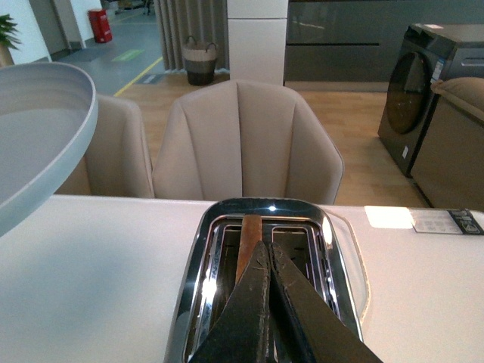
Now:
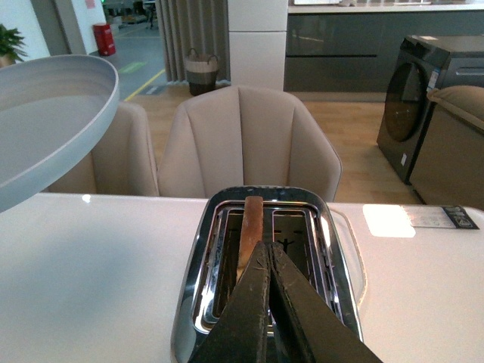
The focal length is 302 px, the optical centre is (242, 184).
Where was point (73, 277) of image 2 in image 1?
[65, 286]
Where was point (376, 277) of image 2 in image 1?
[379, 287]
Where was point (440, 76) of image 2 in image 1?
[445, 66]
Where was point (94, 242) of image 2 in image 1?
[87, 248]
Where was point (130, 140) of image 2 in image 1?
[124, 138]
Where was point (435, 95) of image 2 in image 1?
[440, 87]
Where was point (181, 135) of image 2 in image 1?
[177, 133]
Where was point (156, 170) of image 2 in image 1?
[152, 170]
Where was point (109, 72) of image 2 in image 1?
[86, 84]
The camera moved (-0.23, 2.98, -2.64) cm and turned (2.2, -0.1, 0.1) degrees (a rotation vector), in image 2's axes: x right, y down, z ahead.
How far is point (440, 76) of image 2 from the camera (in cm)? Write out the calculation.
Match in image 1: (445, 66)
Lens distortion: small
Without the rotation = (445, 66) rotated by (-2.2, 0.1, -0.1) degrees = (443, 79)
Shift in x = 443 - 440 = 3 px, too small to triangulate
Depth by eye ≈ 170.1 cm
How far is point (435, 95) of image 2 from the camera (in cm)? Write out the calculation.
Match in image 1: (440, 87)
Lens distortion: small
Without the rotation = (440, 87) rotated by (-2.2, 0.1, -0.1) degrees = (438, 99)
Shift in y = 99 - 95 = 4 px, too small to triangulate
Depth by eye ≈ 171.4 cm
